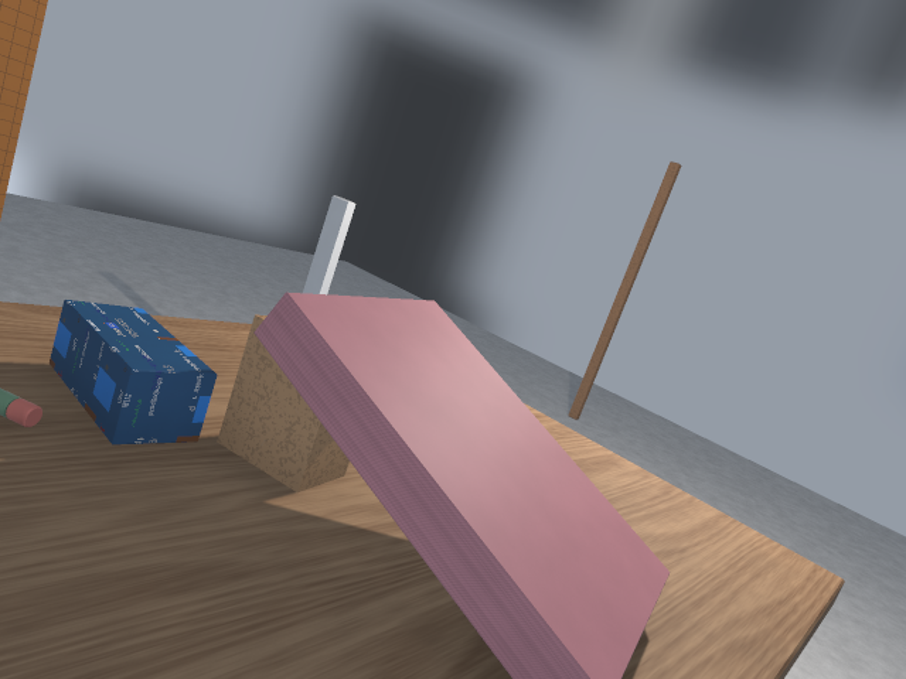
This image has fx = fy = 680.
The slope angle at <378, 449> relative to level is 90°.
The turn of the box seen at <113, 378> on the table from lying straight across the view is 44°.
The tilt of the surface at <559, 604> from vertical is 66°.
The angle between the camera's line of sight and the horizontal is 11°.
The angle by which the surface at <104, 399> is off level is 90°.
